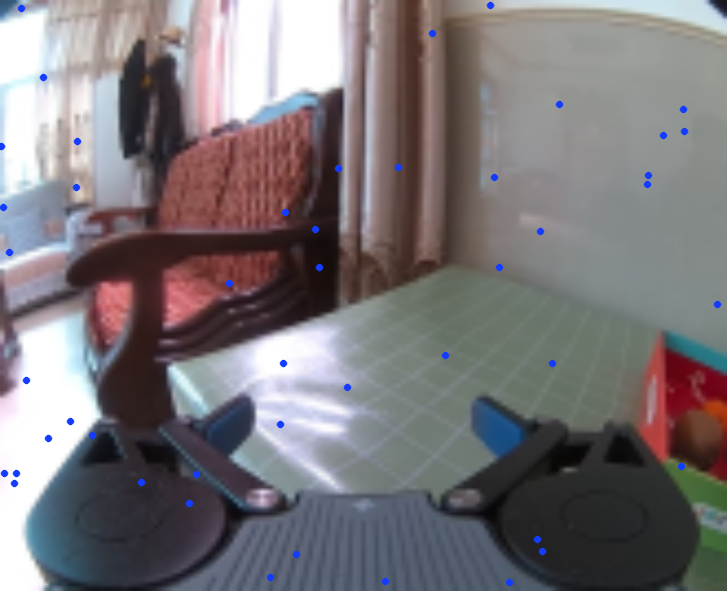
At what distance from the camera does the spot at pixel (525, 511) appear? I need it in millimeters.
About 51 mm
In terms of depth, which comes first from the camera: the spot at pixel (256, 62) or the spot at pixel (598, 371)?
The spot at pixel (598, 371)
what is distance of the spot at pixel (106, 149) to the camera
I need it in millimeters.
About 1969 mm
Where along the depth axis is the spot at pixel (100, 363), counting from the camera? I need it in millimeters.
About 501 mm
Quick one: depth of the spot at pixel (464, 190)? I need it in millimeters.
About 649 mm
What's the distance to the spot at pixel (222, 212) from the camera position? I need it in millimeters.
About 1046 mm
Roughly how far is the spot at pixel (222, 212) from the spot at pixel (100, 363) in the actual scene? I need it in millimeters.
About 675 mm
